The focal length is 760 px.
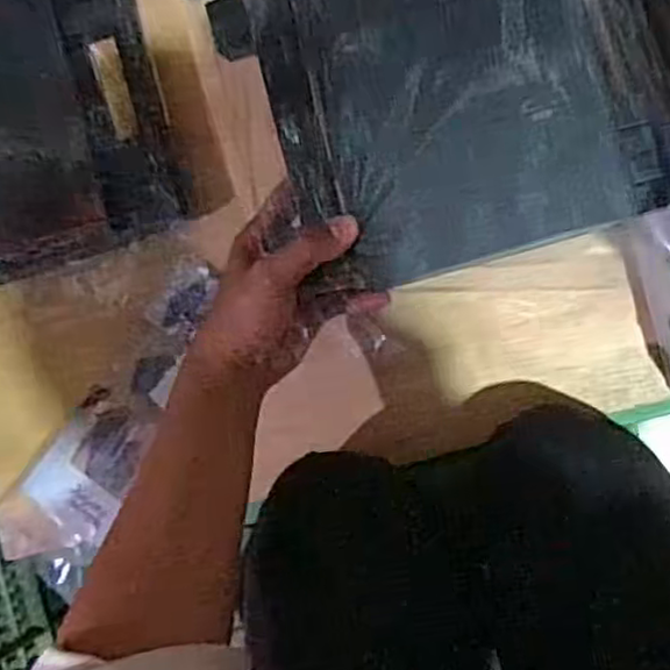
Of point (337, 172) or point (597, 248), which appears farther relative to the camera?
point (597, 248)

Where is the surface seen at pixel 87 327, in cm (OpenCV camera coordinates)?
(-17.0, -0.5, 56.5)

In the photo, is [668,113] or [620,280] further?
[620,280]

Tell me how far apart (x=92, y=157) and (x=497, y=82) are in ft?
0.939

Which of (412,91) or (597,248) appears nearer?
(412,91)

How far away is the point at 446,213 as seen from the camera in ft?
1.412

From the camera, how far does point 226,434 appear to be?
423 millimetres

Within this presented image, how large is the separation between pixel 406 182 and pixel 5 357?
335 millimetres

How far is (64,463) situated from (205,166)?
230mm

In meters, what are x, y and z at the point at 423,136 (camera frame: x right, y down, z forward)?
(0.052, -0.112, 0.429)

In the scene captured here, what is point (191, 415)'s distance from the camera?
1.358 feet

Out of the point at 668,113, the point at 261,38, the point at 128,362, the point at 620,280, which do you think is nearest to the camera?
the point at 668,113

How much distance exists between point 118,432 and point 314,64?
292 mm

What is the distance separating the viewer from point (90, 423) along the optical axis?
56.7 centimetres

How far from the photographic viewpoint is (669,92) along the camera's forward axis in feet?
1.289

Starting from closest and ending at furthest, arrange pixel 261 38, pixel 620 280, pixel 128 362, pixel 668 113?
pixel 668 113 → pixel 261 38 → pixel 620 280 → pixel 128 362

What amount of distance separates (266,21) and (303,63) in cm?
3.4

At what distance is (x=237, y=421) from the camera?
433mm

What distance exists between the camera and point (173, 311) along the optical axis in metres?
0.548

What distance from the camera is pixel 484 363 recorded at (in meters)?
0.511

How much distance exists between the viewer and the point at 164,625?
1.231 ft

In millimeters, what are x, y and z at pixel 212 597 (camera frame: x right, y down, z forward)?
(-59, 131, 394)

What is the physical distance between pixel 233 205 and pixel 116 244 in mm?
87
